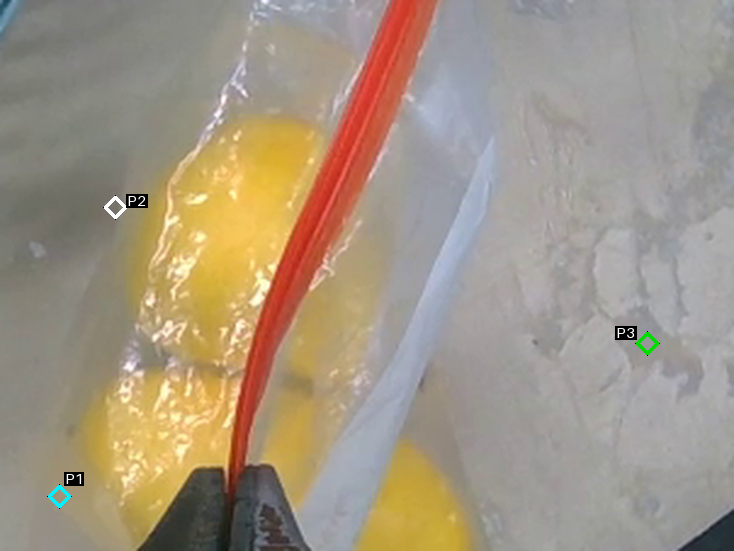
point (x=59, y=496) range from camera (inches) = 13
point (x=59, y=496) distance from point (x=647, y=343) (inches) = 10
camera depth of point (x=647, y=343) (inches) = 17
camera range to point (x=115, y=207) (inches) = 14
